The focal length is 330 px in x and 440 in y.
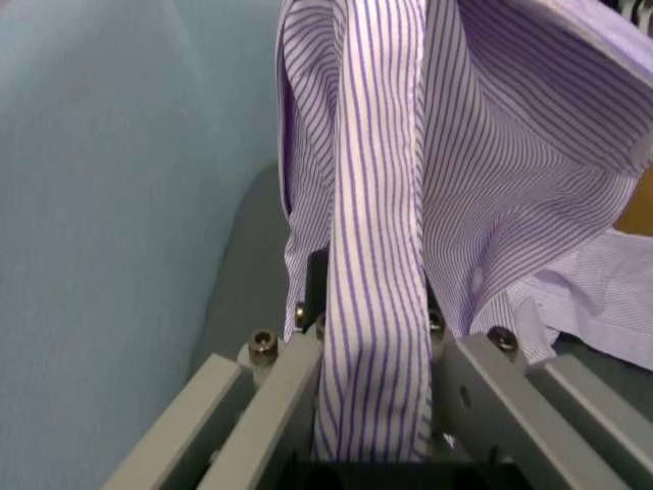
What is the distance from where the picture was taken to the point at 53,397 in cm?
37.4

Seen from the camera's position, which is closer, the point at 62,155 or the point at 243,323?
the point at 62,155

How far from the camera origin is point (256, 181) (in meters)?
0.737

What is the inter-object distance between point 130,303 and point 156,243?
0.256 ft

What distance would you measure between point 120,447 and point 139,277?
17.9 centimetres

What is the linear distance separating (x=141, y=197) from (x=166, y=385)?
0.226 m

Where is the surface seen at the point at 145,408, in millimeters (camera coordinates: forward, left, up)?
(493, 267, -181)

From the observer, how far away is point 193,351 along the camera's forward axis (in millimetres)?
578

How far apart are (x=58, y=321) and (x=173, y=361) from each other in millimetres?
190

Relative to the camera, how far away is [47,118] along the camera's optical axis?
369mm

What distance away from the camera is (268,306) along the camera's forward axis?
0.567m

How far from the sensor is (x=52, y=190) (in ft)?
1.207

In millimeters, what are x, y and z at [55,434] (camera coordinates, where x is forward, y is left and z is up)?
(380, 310, -162)

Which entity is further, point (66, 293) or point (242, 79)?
point (242, 79)

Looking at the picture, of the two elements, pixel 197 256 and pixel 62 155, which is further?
pixel 197 256

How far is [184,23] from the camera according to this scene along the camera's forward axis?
54.5 cm

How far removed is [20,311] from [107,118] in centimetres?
20.2

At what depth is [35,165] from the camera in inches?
13.96

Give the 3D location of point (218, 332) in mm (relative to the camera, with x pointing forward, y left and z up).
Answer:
(575, 183, -111)

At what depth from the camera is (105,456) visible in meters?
0.440

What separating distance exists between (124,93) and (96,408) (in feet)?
1.048
